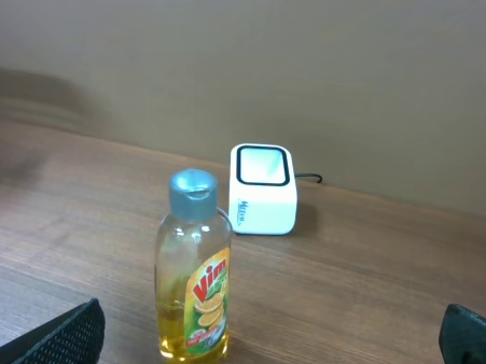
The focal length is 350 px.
Input: Towing the bottle at <193, 237> and the white barcode scanner away from the lens together, is the white barcode scanner the trailing one?
Output: no
Input: A rangefinder aimed at the bottle at <193, 237> accidentally measured the white barcode scanner instead. Is the resulting reading for the bottle at <193, 237> too high or too low?
Output: too high
